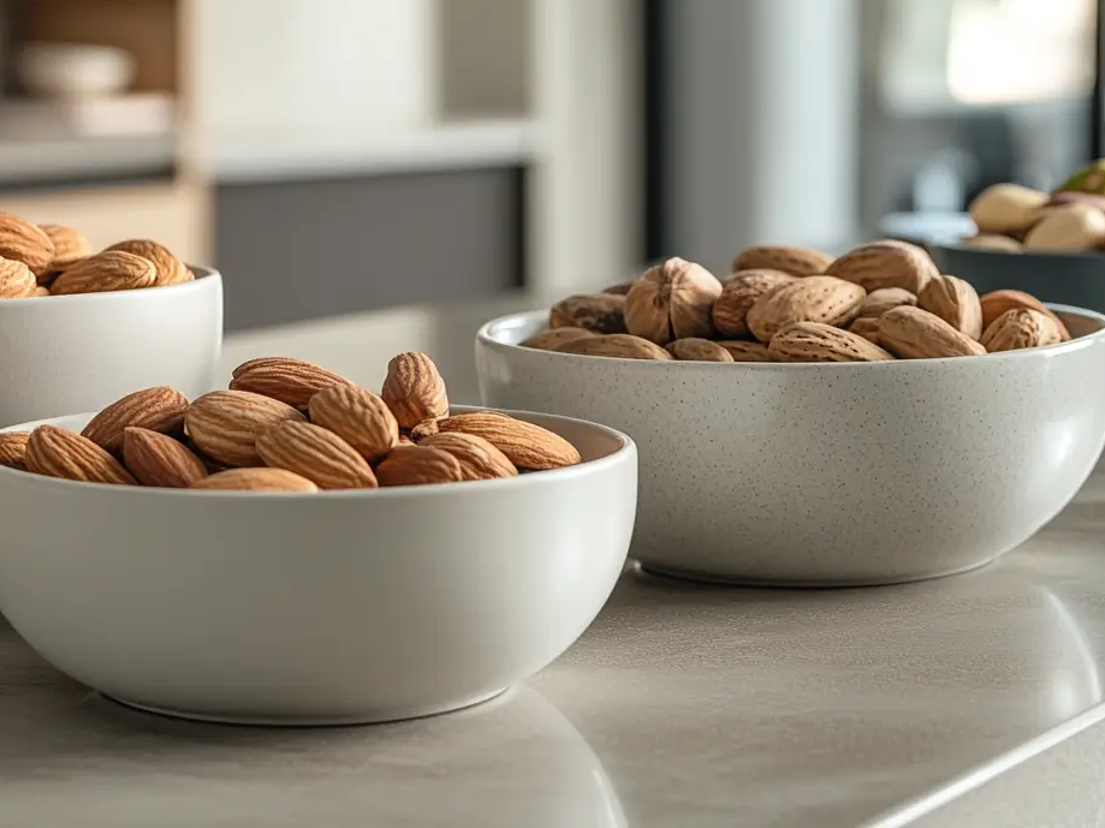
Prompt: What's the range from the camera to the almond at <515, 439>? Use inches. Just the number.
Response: 24

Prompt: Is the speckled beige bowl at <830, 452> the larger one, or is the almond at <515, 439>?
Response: speckled beige bowl

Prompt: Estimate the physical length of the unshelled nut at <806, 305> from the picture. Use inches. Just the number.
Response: 1

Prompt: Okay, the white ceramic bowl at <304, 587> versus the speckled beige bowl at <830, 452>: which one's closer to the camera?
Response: white ceramic bowl

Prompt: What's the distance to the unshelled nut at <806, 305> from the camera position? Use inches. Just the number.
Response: 28

